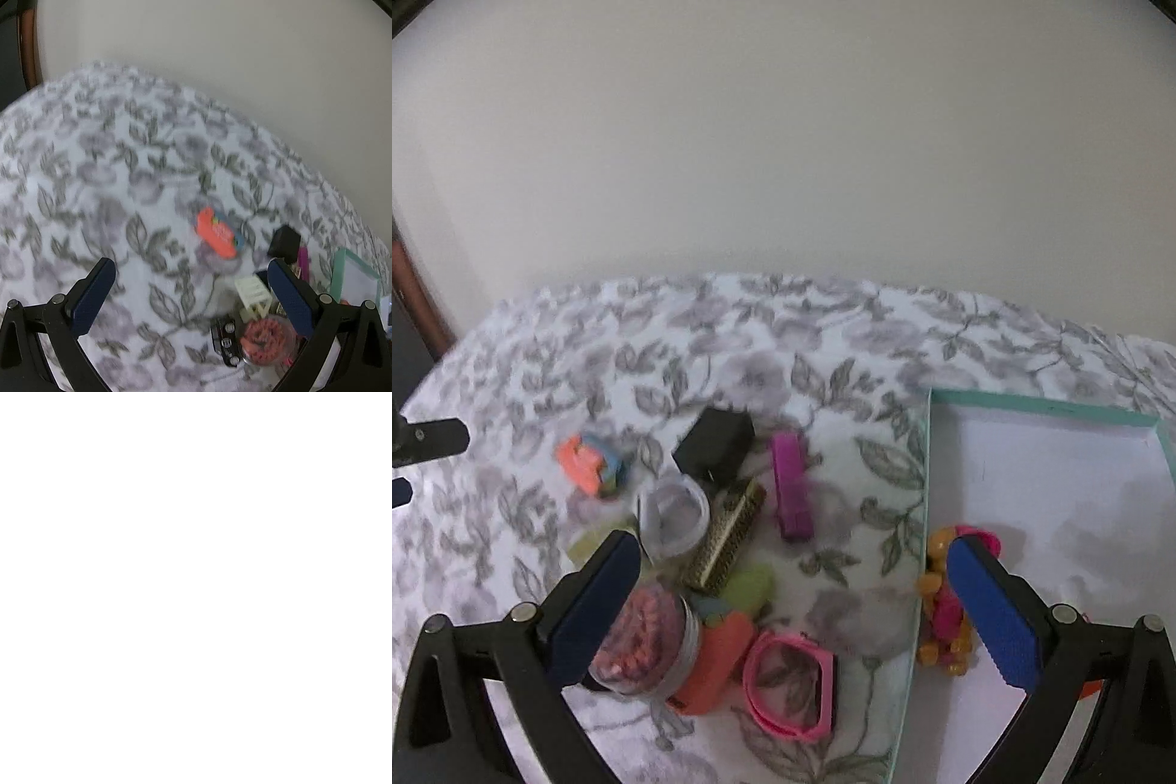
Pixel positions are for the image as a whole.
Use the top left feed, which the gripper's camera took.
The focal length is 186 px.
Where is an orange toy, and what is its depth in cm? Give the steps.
Location: (217, 234)
Edge pixels: (198, 213), (238, 253)
Apparent span = √((238 − 198)² + (253 − 213)²) = 57 px
True span ≈ 7.0 cm
Distance = focal length × true span ÷ apparent span = 186 × 7.0 ÷ 57 = 22.8 cm
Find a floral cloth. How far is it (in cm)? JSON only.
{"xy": [101, 181], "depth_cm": 24.0}
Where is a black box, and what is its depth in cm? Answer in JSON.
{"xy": [285, 244], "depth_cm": 23.2}
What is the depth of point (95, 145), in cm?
26.5
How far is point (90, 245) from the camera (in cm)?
19.8
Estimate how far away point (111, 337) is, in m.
0.156
